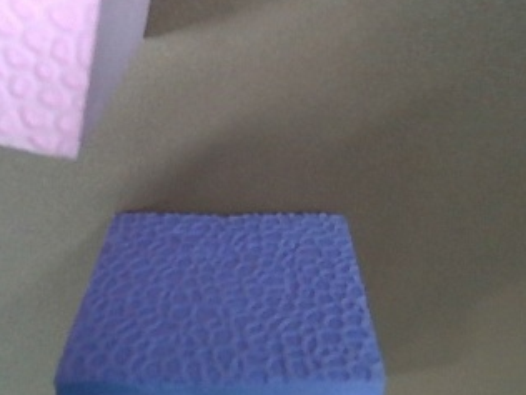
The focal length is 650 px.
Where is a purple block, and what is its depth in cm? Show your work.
Pixel: (220, 379)
Edge pixels: (57, 387), (382, 387)
Size in the image = 382 - 57 = 325 px
Physical size ≈ 5.8 cm
Depth = focal length · physical size / size in the image = 650 · 5.8 / 325 = 11.6 cm
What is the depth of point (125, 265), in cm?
14.3
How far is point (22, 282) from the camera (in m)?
0.172
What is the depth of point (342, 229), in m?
0.160
